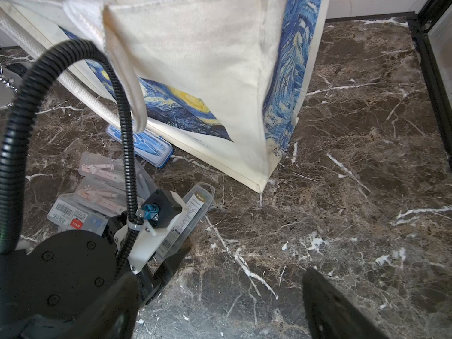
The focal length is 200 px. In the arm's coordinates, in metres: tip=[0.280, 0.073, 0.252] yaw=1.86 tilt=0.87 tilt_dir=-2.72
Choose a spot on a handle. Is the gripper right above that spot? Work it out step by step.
Handle: at (132, 90)
Going straight down, the gripper lands at: (244, 263)
Offset right in the picture: about -0.067 m
Offset up in the picture: about 0.117 m
Picture right, in the arm's axes = (cos(yaw), sin(yaw)) = (cos(1.86), sin(1.86)) = (-0.285, 0.958)
Picture up, in the arm's axes = (-sin(yaw), cos(yaw)) = (-0.958, -0.285)
Move = offset right * picture right + offset up * picture up = -0.067 * (-0.285, 0.958) + 0.117 * (-0.958, -0.285) = (-0.093, -0.098) m
New position = tip + move = (0.280, 0.073) + (-0.093, -0.098) = (0.187, -0.025) m
Distance to move = sqrt((-0.093)^2 + (-0.098)^2) = 0.135 m
Lined up (within 0.02 m)? 0.135 >= 0.02, so no
